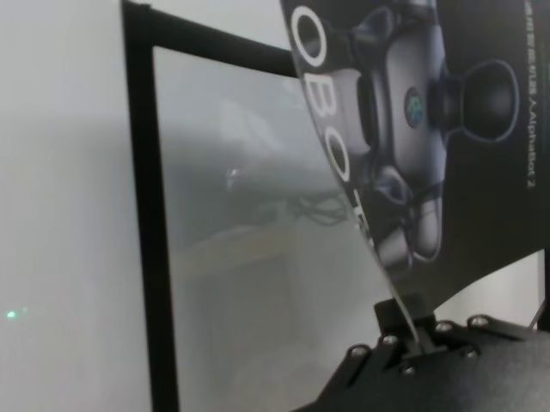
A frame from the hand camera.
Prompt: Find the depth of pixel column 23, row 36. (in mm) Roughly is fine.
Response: 176 mm

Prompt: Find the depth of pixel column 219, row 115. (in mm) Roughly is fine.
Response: 255 mm

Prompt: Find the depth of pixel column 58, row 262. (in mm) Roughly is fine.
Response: 188 mm

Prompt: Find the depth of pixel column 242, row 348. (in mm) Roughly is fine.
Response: 274 mm

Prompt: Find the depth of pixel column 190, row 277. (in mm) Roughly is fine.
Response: 241 mm

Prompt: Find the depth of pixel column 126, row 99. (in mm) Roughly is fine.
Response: 210 mm

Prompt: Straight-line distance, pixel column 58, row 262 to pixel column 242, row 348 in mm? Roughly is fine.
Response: 118 mm

